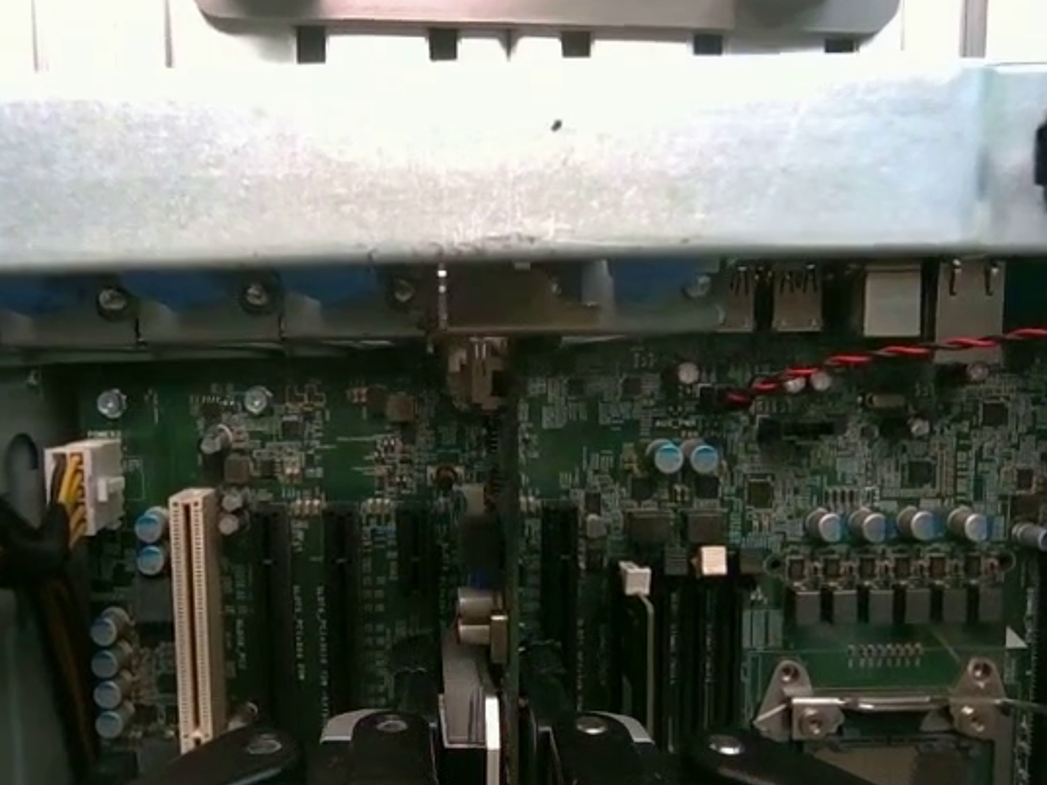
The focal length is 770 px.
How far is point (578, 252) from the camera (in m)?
0.066
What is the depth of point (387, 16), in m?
0.224
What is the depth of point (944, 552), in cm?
21.9
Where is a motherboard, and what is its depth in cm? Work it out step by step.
Pixel: (802, 561)
Edges: (125, 498), (1040, 576)
Span in the image = sqrt((1040 - 125)^2 + (576 - 498)^2) = 918 px
Real span ≈ 26.4 cm
Depth = focal length * real span / span in the image = 770 * 26.4 / 918 = 22.1 cm
